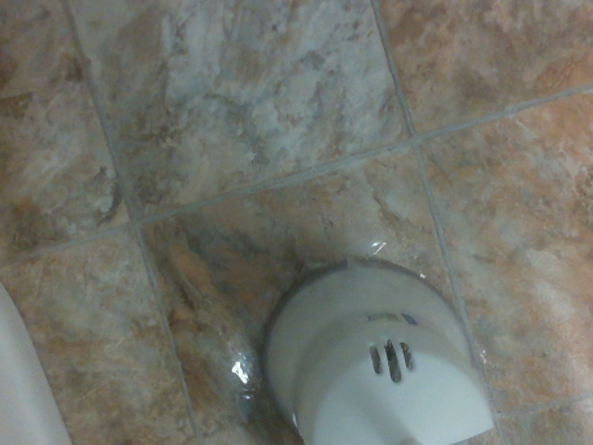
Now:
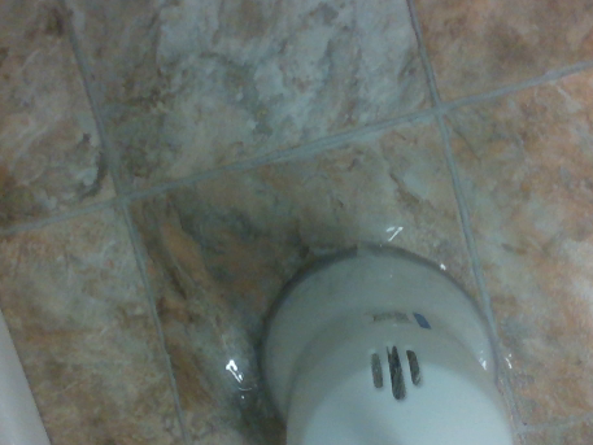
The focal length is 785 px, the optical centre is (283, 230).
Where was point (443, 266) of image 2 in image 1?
[422, 275]
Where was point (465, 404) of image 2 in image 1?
[450, 384]
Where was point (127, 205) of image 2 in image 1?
[141, 229]
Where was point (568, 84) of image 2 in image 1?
[525, 117]
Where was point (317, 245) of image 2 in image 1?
[311, 260]
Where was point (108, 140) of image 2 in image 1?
[123, 172]
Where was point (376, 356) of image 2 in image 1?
[375, 348]
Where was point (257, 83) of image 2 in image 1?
[255, 120]
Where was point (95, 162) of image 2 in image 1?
[110, 192]
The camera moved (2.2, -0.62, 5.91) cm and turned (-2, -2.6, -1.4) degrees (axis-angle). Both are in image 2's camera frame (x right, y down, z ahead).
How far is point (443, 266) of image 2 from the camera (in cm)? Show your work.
Same point in image 1: (422, 275)
Lens distortion: small
With the camera's turn undone = (422, 275) rotated by (2, 2.6, 1.4) degrees = (458, 252)
Parallax in x = 458 - 443 = 15 px
Pixels from centre = 458 - 283 = 175 px
Depth = (focal length · move right - pixels from centre · move ahead) / parallax = (785 · 2.2 - 175 · 5.91) / 15 = (1727 - 1034.25) / 15 = 692.75 / 15 = 46.2 cm
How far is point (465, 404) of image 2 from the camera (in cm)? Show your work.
Same point in image 1: (450, 384)
Lens distortion: small
With the camera's turn undone = (450, 384) rotated by (2, 2.6, 1.4) degrees = (483, 362)
Parallax in y = 362 - 404 = -42 px
Pixels from centre = 362 - 230 = 132 px
Depth = (focal length · move down - pixels from centre · move ahead) / parallax = (785 · (-0.62) - 132 · 5.91) / (-42) = (-486.7 - 780.12) / (-42) = -1266.82 / (-42) = 30.2 cm
